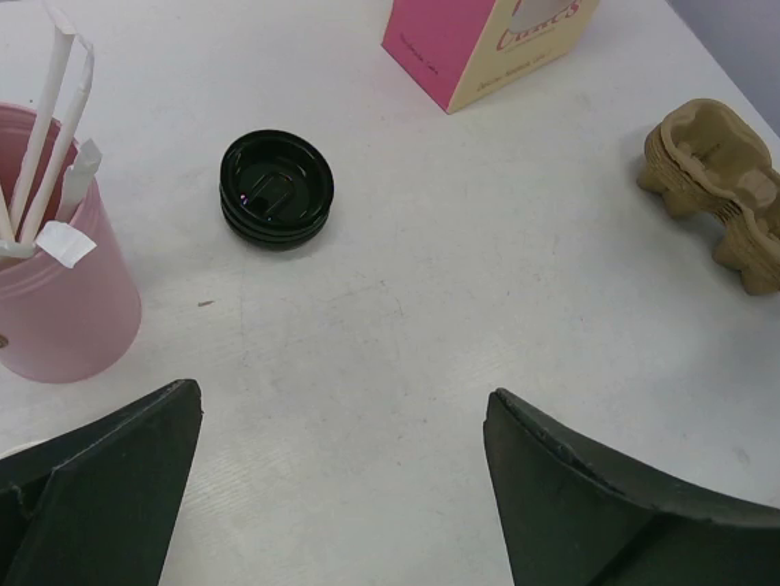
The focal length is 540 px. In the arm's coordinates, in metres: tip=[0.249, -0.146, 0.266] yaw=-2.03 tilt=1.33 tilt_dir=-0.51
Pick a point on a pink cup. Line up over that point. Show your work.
Pink cup: pixel (52, 310)
Going straight down, the gripper lands at: (278, 508)
Gap right in the image ≈ -0.133 m
Gap up in the image ≈ 0.082 m
Image right, in the arm's axes = (cos(yaw), sin(yaw)) = (cos(-2.03), sin(-2.03)) = (-0.443, -0.896)
Image up, in the arm's axes = (-sin(yaw), cos(yaw)) = (0.896, -0.443)
Move = gap right · image right + gap up · image up = -0.133 · (-0.443, -0.896) + 0.082 · (0.896, -0.443) = (0.132, 0.083) m
Target = tip + move = (0.249, -0.146) + (0.132, 0.083) = (0.381, -0.063) m
Length of the move = √(0.132² + 0.083²) = 0.156 m
Lined up to begin with (within 0.02 m)? 0.156 ≥ 0.02, so no
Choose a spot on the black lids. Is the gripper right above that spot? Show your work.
Black lids: pixel (278, 189)
Going straight down, the gripper lands at: (278, 508)
Gap right in the image ≈ -0.021 m
Gap up in the image ≈ 0.244 m
Image right, in the arm's axes = (cos(yaw), sin(yaw)) = (cos(-2.03), sin(-2.03)) = (-0.443, -0.896)
Image up, in the arm's axes = (-sin(yaw), cos(yaw)) = (0.896, -0.443)
Move = gap right · image right + gap up · image up = -0.021 · (-0.443, -0.896) + 0.244 · (0.896, -0.443) = (0.228, -0.089) m
Target = tip + move = (0.249, -0.146) + (0.228, -0.089) = (0.477, -0.235) m
Length of the move = √(0.228² + (-0.089)²) = 0.245 m
Lined up (within 0.02 m)? 0.245 ≥ 0.02, so no
